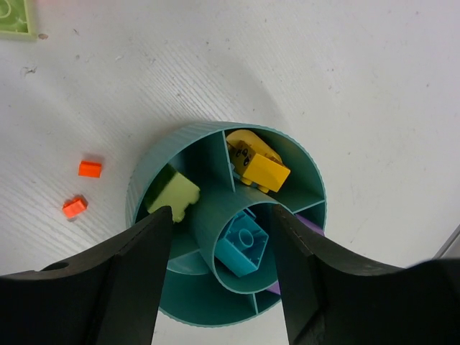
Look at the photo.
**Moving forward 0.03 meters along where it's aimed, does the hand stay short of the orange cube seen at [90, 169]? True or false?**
True

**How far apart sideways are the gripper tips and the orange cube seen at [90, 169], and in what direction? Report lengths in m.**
0.106 left

